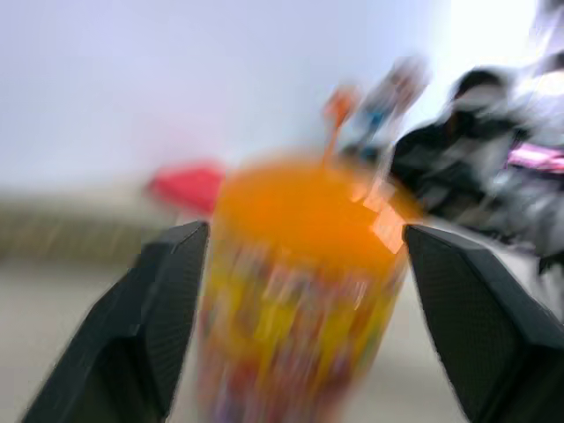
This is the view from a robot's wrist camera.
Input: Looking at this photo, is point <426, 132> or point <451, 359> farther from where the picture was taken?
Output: point <426, 132>
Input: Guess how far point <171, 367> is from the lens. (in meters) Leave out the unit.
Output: 0.072
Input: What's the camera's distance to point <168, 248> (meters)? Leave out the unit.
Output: 0.075
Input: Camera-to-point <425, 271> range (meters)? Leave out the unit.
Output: 0.093
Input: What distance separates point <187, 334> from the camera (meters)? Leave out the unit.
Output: 0.084
